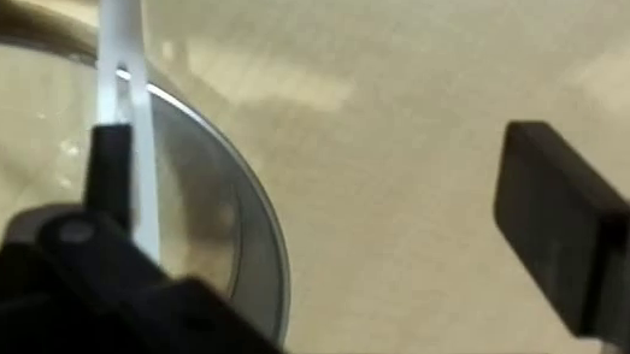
(1) How far off is point (5, 130) from whoever took this picture?
Solution: 22.5 cm.
(2) camera to point (388, 39) distance pls
Solution: 26.1 cm.
(3) How much distance separates the camera from point (489, 353)?
Solution: 37.2 cm.
(4) What's the distance between point (205, 318) and point (247, 122)?
Solution: 16.4 cm.
(5) How far off is point (345, 39) from whoever took this picture?
Solution: 25.5 cm.
(6) Quick one: depth of point (3, 63)?
Solution: 21.4 cm.
